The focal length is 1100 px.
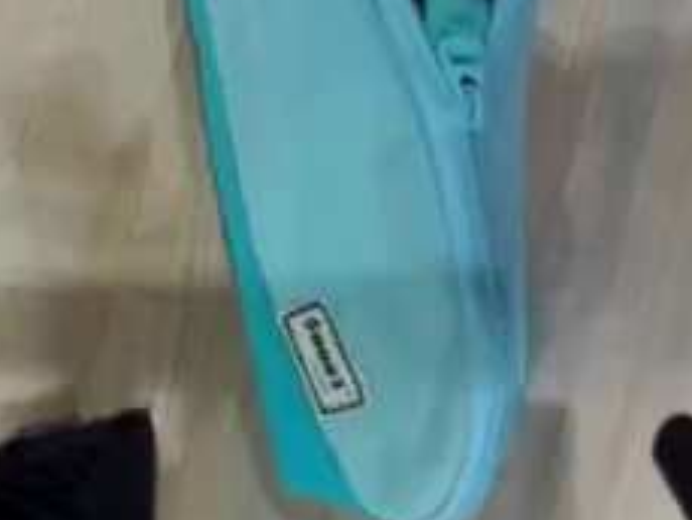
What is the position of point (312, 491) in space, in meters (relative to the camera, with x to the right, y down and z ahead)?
(-0.010, 0.071, 0.337)

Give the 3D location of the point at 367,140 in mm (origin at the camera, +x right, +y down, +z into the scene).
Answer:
(5, -30, 292)

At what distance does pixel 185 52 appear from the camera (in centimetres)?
37.1

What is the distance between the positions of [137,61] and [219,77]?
1.62 inches

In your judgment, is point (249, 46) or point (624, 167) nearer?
point (249, 46)

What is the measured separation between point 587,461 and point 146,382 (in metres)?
0.147

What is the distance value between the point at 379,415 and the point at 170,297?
8.7cm

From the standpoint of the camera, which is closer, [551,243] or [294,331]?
[294,331]

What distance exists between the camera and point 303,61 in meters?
0.304

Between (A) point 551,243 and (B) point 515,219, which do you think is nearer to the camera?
(B) point 515,219

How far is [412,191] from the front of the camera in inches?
11.19

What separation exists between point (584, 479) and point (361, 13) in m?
0.176

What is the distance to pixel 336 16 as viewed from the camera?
0.294 metres

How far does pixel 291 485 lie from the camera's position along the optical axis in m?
0.340

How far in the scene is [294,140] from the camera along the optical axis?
1.024ft

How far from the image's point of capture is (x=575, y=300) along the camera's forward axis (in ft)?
1.253

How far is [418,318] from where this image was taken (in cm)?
29.2
